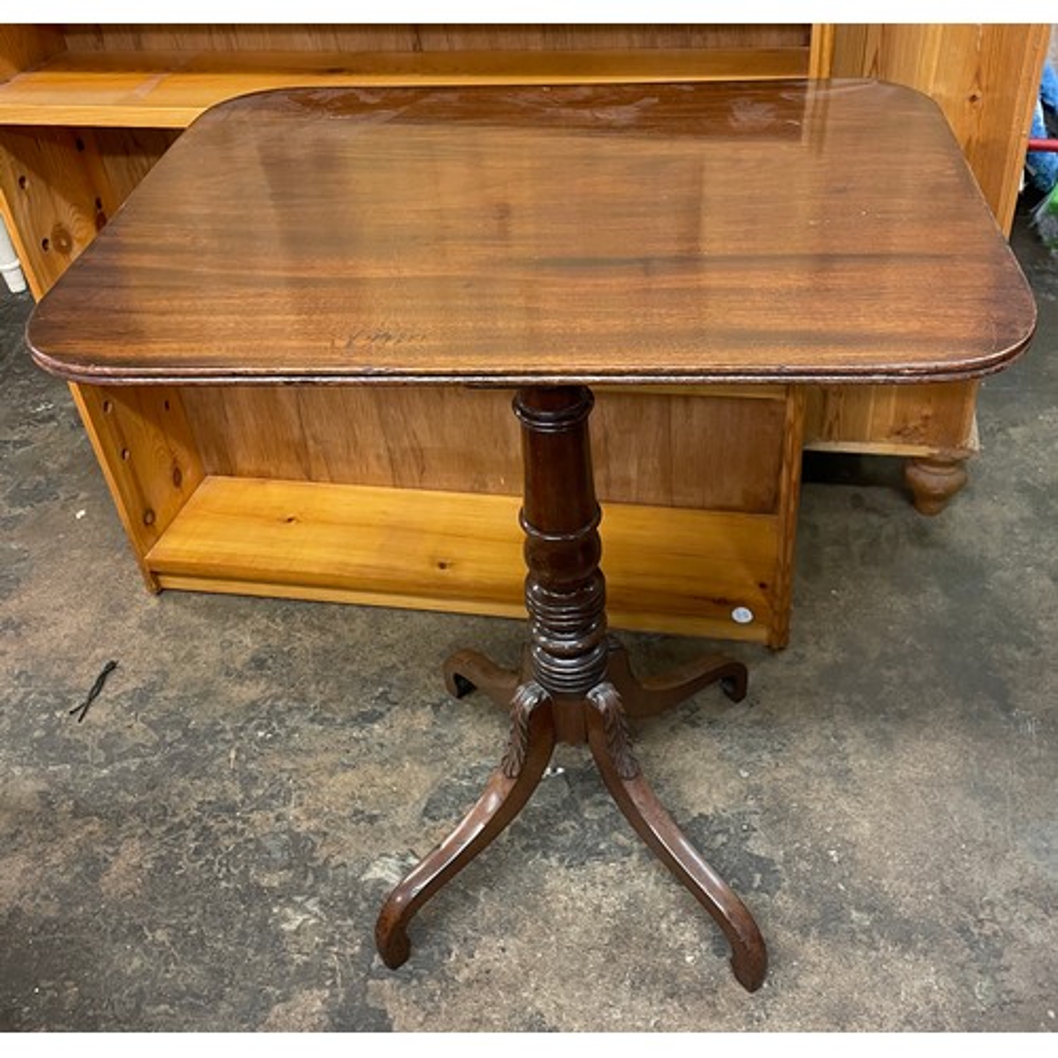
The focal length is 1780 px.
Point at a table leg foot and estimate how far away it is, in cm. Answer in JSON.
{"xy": [669, 836], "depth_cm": 180.4}
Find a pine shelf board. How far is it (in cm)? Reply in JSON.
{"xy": [460, 553], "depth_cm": 222.1}
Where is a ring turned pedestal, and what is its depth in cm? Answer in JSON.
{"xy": [570, 686], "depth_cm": 181.1}
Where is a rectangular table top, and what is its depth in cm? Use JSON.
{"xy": [544, 242], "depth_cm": 147.9}
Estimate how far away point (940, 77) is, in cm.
188.0
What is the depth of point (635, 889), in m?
1.875
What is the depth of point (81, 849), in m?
1.958
